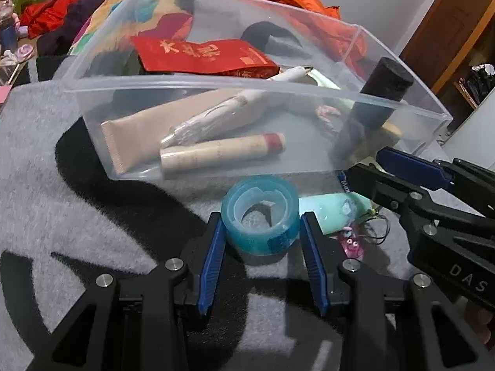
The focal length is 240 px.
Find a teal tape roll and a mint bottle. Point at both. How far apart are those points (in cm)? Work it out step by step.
Teal tape roll: pixel (260, 220), depth ≈ 12.7 cm
Mint bottle: pixel (328, 209), depth ≈ 14.1 cm
Offset in the image plane ≈ 4.1 cm
Depth offset = 14.1 - 12.7 = 1.4 cm
Straight-line distance = √(offset in the image plane² + depth offset²) = √(4.1² + 1.4²) = 4.3 cm
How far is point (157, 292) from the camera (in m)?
0.061
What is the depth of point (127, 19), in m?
0.143
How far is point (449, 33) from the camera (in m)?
1.415
